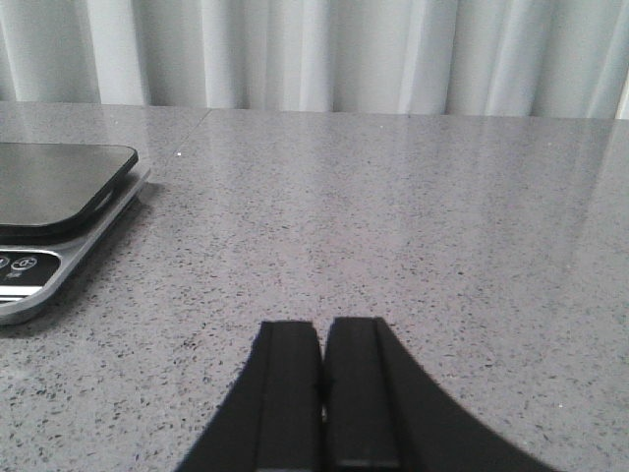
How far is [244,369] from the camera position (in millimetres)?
88

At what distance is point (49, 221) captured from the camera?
28.2cm

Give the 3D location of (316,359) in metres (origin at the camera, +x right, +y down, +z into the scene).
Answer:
(0.001, 0.026, 0.093)

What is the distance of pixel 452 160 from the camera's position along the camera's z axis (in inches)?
19.94

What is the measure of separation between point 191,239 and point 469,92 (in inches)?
20.35

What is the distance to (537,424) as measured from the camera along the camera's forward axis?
0.674 ft

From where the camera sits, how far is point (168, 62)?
0.691m

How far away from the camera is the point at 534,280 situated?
0.305 metres

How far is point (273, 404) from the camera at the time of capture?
0.079 metres

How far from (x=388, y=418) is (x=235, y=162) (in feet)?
1.398

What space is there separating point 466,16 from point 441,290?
1.655 ft

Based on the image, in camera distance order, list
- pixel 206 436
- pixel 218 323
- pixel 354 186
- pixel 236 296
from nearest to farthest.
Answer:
pixel 206 436, pixel 218 323, pixel 236 296, pixel 354 186

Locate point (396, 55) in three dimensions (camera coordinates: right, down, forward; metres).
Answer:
(0.118, -0.234, 0.673)

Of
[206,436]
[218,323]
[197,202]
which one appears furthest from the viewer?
[197,202]

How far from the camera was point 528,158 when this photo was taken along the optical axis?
0.520 m

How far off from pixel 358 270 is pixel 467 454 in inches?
9.65

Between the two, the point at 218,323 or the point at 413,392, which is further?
the point at 218,323

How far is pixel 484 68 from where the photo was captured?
682 millimetres

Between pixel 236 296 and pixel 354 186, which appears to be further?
pixel 354 186

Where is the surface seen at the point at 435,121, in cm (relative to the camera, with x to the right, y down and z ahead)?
(16.7, -13.9, 65.2)

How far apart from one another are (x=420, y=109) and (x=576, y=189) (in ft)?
0.963

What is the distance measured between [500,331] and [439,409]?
20.5 cm

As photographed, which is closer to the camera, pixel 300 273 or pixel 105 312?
pixel 105 312
